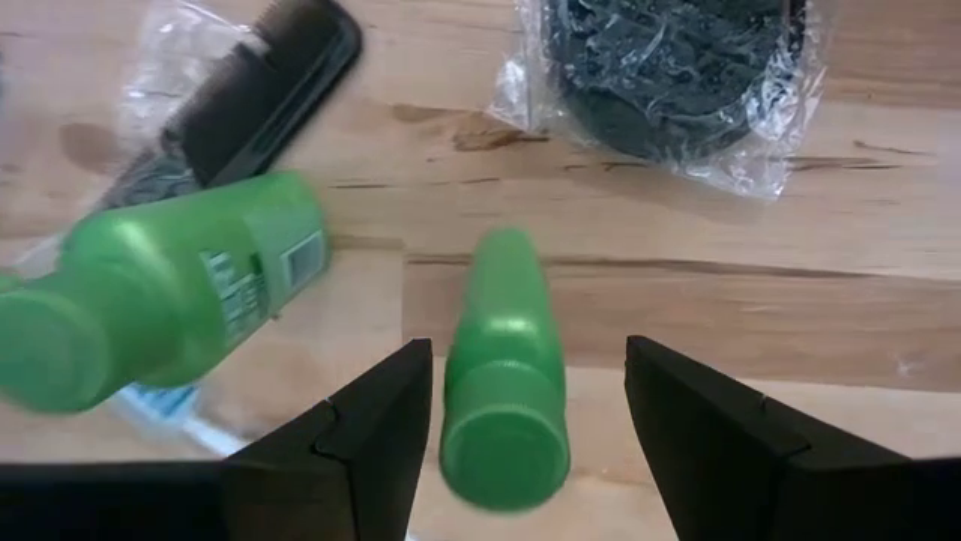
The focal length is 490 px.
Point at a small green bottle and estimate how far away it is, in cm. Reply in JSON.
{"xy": [503, 368], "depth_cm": 8.7}
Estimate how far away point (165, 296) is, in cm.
8.9
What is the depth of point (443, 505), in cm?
20.4
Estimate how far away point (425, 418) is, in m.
0.096
